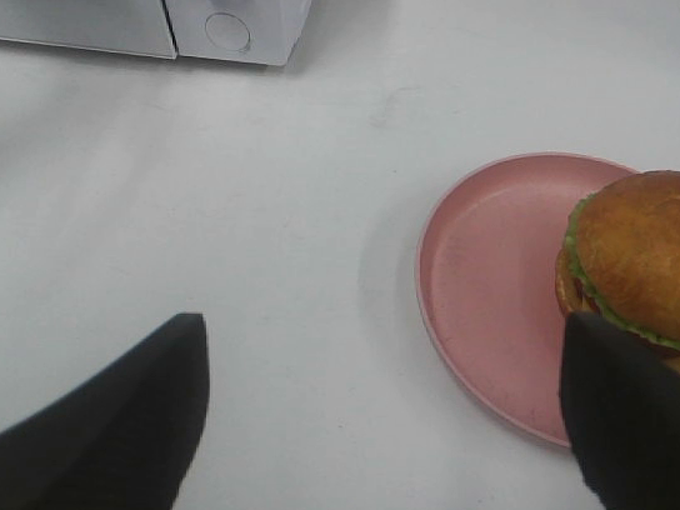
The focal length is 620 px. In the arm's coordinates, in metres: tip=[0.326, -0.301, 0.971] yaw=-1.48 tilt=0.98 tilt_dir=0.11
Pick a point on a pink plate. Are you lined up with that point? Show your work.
Pink plate: at (493, 280)
Going straight down, the gripper lands: below the image
Offset right in the image ~ 0.069 m
Offset up in the image ~ 0.140 m
Image right, in the arm's axes = (cos(yaw), sin(yaw)) = (cos(-1.48), sin(-1.48)) = (0.091, -0.996)
Image up, in the arm's axes = (-sin(yaw), cos(yaw)) = (0.996, 0.091)
Move = offset right * image right + offset up * image up = 0.069 * (0.091, -0.996) + 0.140 * (0.996, 0.091) = (0.146, -0.056) m
Goal = tip + move = (0.326, -0.301) + (0.146, -0.056) = (0.472, -0.357) m
Distance to move = sqrt(0.146**2 + (-0.056)**2) = 0.156 m
Lined up (within 0.02 m)? 0.156 >= 0.02, so no
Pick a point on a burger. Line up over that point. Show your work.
Burger: at (668, 259)
Going straight down, the gripper lands: below the image
Offset right in the image ~ 0.138 m
Offset up in the image ~ 0.106 m
Image right, in the arm's axes = (cos(yaw), sin(yaw)) = (cos(-1.48), sin(-1.48)) = (0.091, -0.996)
Image up, in the arm's axes = (-sin(yaw), cos(yaw)) = (0.996, 0.091)
Move = offset right * image right + offset up * image up = 0.138 * (0.091, -0.996) + 0.106 * (0.996, 0.091) = (0.118, -0.128) m
Goal = tip + move = (0.326, -0.301) + (0.118, -0.128) = (0.444, -0.429) m
Distance to move = sqrt(0.118**2 + (-0.128)**2) = 0.174 m
Lined up already (within 0.02 m)? 0.174 >= 0.02, so no
